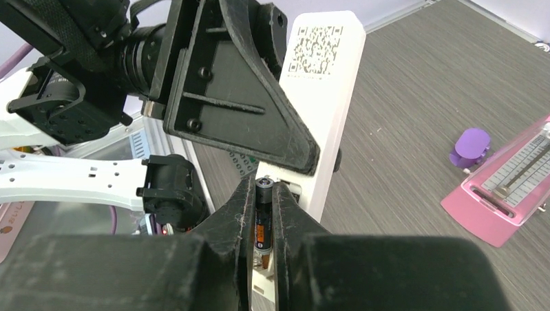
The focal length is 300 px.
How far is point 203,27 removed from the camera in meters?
0.161

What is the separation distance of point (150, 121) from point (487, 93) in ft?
2.279

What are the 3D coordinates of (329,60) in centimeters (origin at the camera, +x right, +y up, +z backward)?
(2.6, 4.6, -14.5)

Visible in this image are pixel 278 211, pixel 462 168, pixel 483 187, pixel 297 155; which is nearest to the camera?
pixel 278 211

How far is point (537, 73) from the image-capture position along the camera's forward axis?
0.559 metres

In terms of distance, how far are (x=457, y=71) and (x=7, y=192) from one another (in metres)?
0.766

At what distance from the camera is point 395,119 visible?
563mm

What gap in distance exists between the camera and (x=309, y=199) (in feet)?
0.469

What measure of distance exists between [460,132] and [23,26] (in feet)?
1.945

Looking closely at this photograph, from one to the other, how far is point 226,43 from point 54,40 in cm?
12.1

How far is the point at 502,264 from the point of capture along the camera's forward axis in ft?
1.341

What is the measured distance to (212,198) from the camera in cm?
54.5

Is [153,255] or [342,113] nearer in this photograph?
[153,255]

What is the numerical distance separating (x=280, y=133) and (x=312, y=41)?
0.050 m

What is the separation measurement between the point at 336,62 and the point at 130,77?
0.510 ft

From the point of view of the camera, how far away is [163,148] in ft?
2.054

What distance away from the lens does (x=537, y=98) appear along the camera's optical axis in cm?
53.3

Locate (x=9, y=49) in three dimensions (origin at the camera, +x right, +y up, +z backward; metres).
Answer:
(-0.445, 0.178, -0.486)

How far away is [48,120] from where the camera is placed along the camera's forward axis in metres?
0.248

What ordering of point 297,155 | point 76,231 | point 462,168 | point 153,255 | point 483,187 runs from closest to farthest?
point 153,255 → point 297,155 → point 483,187 → point 462,168 → point 76,231

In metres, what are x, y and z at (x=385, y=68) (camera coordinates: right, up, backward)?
(0.234, 0.185, -0.633)

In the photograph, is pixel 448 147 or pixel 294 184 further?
pixel 448 147

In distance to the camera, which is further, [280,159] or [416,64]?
[416,64]
